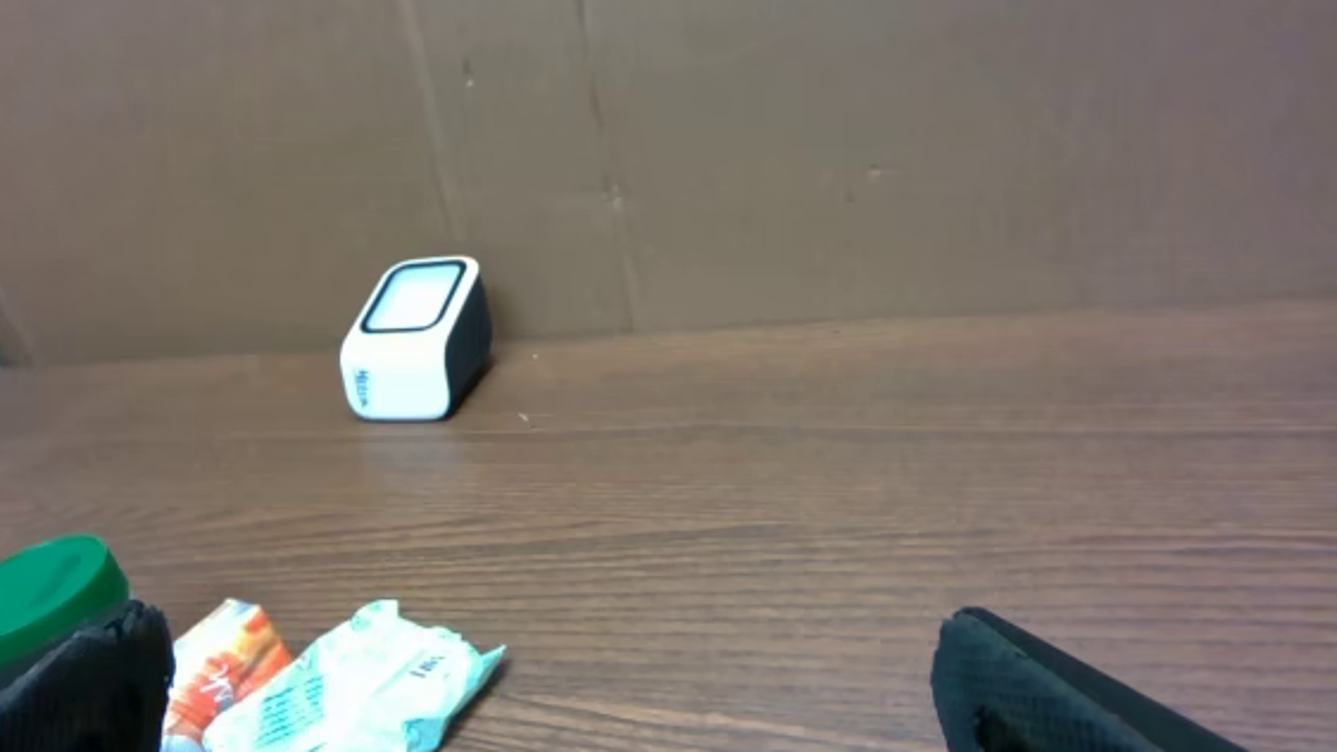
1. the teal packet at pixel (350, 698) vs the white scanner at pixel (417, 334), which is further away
The more distant is the white scanner.
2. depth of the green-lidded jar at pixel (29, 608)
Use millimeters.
The green-lidded jar at pixel (29, 608) sits about 305 mm away.
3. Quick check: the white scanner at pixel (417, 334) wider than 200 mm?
no
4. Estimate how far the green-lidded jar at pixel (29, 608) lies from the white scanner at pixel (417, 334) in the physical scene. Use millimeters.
Straight line: 309 mm.
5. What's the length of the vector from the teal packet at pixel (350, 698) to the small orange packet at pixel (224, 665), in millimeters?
Straight line: 53 mm.
